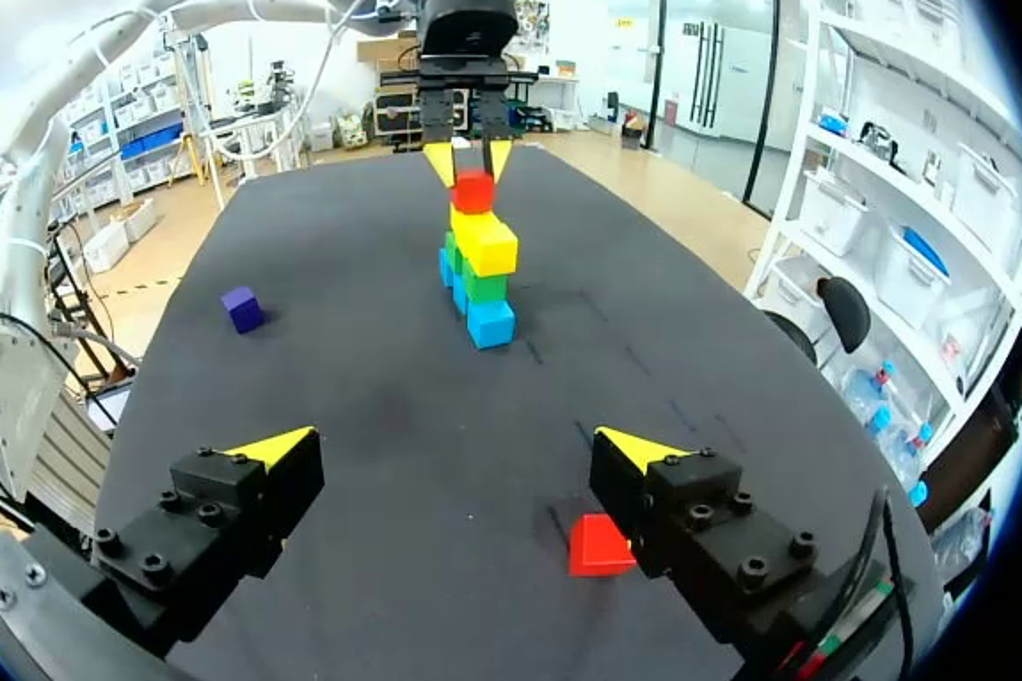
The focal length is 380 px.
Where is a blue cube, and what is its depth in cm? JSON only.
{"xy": [487, 319], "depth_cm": 29.6}
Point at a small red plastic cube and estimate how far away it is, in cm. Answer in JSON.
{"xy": [471, 194], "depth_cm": 29.7}
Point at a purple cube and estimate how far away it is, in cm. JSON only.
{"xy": [242, 306], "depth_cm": 30.4}
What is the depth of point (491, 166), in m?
0.289
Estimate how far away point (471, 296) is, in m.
0.305
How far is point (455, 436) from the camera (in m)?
0.242
